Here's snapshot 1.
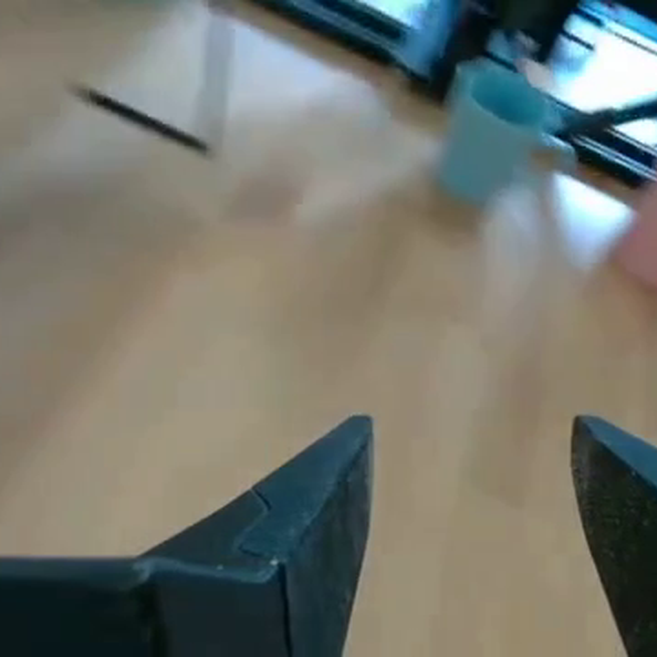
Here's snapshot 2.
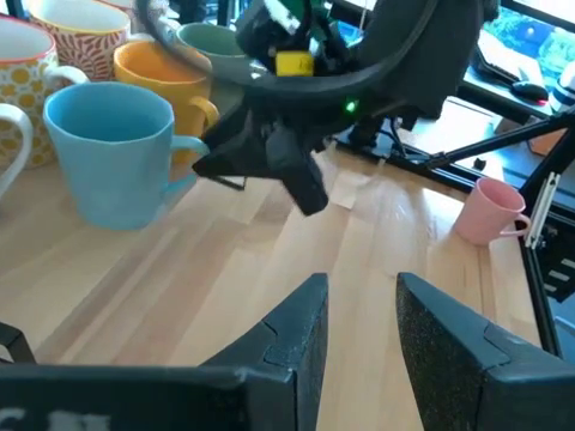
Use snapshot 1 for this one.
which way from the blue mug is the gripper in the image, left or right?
Left

